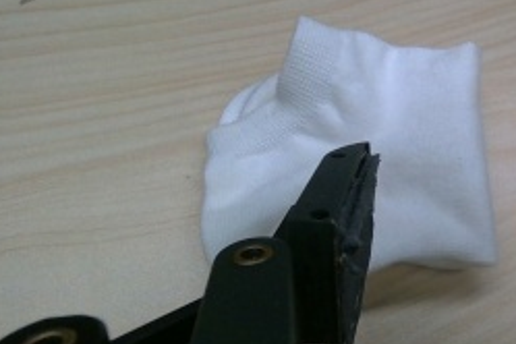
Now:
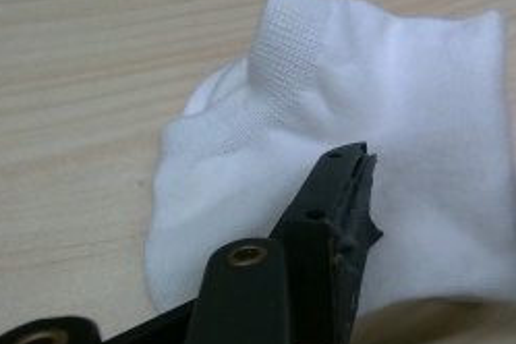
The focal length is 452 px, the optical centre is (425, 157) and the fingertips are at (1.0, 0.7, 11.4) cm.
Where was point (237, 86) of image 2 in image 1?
[266, 100]
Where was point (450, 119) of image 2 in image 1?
[436, 125]
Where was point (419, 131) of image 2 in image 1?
[412, 135]
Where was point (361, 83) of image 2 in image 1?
[366, 98]
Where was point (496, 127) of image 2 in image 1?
[472, 132]
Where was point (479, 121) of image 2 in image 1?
[459, 127]
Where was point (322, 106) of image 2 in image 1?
[335, 116]
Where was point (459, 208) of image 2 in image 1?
[442, 193]
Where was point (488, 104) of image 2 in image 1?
[465, 115]
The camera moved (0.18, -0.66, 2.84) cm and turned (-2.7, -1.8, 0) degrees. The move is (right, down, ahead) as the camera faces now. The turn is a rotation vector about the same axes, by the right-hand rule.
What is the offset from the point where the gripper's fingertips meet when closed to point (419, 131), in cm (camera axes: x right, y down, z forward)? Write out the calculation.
In image 1: (412, 135)
Lens distortion: small
Without the rotation = (412, 135) rotated by (2.7, 1.8, 0) degrees = (426, 114)
Parallax in y = 114 − 131 = -17 px
Pixels from centre = 114 − 157 = -43 px
Depth = (focal length × move down − pixels from centre × move ahead) ÷ parallax = (452 × (-0.66) − (-43) × 2.84) ÷ (-17) = (-298.32 − (-122.12)) ÷ (-17) = -176.2 ÷ (-17) = 10.4 cm
Right of the camera = (x − centre x) × depth ÷ focal length = (419 − 425) × 10.4 ÷ 452 = -0.1 cm
Down from the camera = (y − centre y) × depth ÷ focal length = (131 − 157) × 10.4 ÷ 452 = -0.6 cm
From the fingertips = (right, down, depth) − fingertips = (-0.1, -0.6, 10.4) − (1.0, 0.7, 11.4) = (-1.1, -1.3, -1.0) cm
Between the fingers? maybe
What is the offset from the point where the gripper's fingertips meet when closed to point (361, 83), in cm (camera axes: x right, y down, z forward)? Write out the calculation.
In image 1: (366, 98)
Lens distortion: small
Without the rotation = (366, 98) rotated by (2.7, 1.8, 0) degrees = (380, 76)
Parallax in x = 380 − 361 = 19 px
Pixels from centre = 380 − 425 = -45 px
Depth = (focal length × move right − pixels from centre × move ahead) ÷ parallax = (452 × 0.18 − (-45) × 2.84) ÷ 19 = (81.36 − (-127.8)) ÷ 19 = 209.16 ÷ 19 = 11.0 cm
Right of the camera = (x − centre x) × depth ÷ focal length = (361 − 425) × 11.0 ÷ 452 = -1.6 cm
Down from the camera = (y − centre y) × depth ÷ focal length = (83 − 157) × 11.0 ÷ 452 = -1.8 cm
From the fingertips = (right, down, depth) − fingertips = (-1.6, -1.8, 11.0) − (1.0, 0.7, 11.4) = (-2.6, -2.5, -0.4) cm
Between the fingers? no
